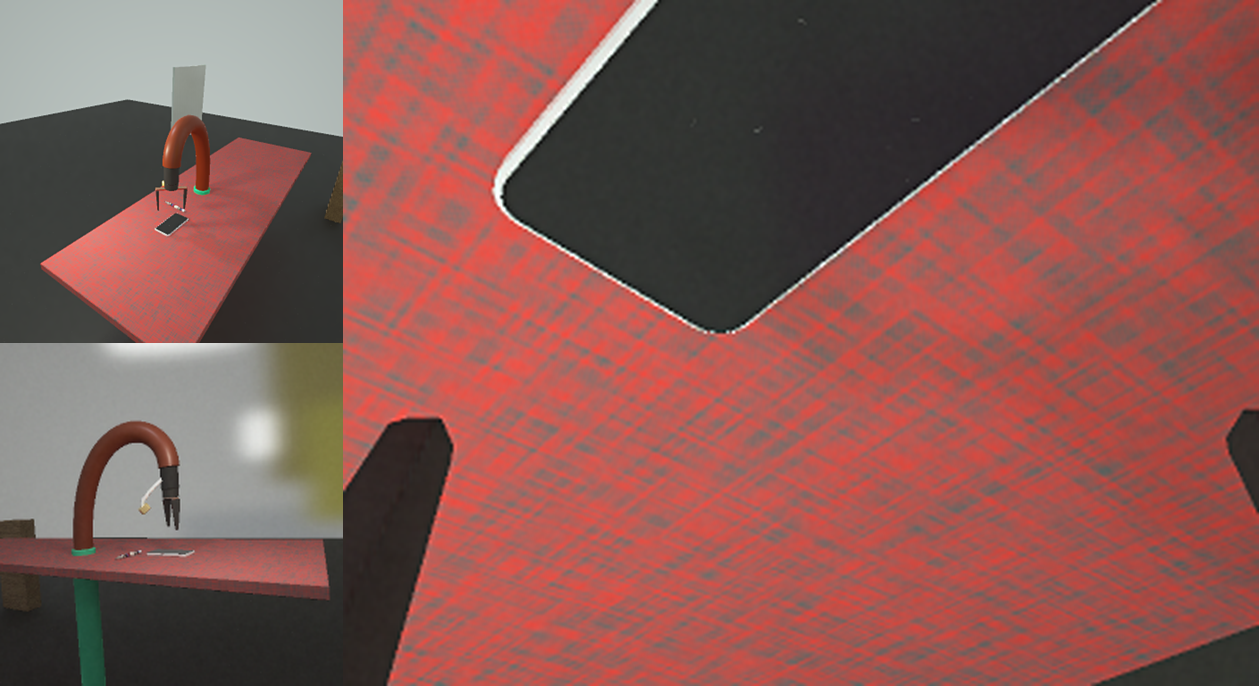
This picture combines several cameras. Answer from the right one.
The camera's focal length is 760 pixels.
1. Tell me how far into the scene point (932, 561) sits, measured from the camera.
12.7 in
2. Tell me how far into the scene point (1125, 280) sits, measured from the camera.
8.4 in
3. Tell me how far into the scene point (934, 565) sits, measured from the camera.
12.8 in
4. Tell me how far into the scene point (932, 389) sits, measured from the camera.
9.5 in
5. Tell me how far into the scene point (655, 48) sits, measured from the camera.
5.6 in
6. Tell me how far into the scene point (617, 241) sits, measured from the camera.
7.0 in
